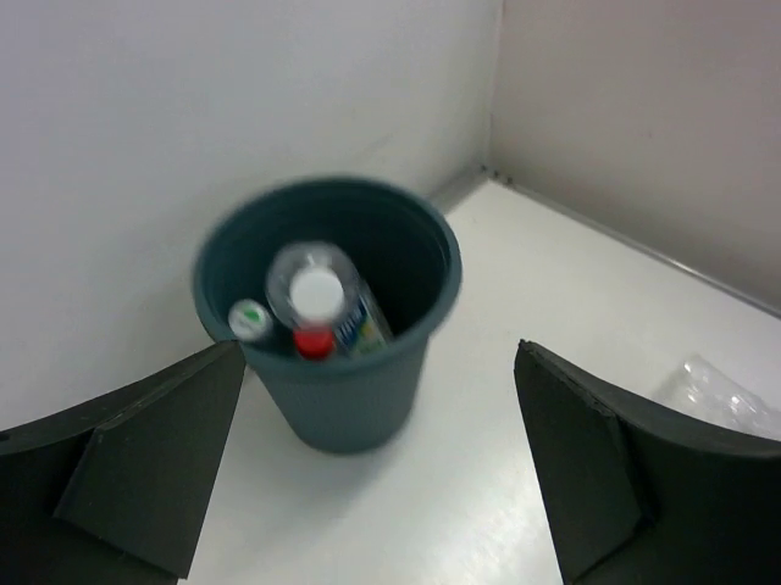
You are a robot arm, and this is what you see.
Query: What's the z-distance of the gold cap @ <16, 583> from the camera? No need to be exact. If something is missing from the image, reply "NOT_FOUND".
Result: NOT_FOUND
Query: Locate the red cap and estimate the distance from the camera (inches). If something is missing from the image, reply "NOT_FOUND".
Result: <311, 345>, 15 inches
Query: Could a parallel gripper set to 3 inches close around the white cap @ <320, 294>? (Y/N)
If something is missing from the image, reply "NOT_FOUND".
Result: Y
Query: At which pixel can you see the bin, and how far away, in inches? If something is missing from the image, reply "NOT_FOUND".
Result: <336, 408>, 17 inches
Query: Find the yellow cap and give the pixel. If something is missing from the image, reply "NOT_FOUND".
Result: NOT_FOUND
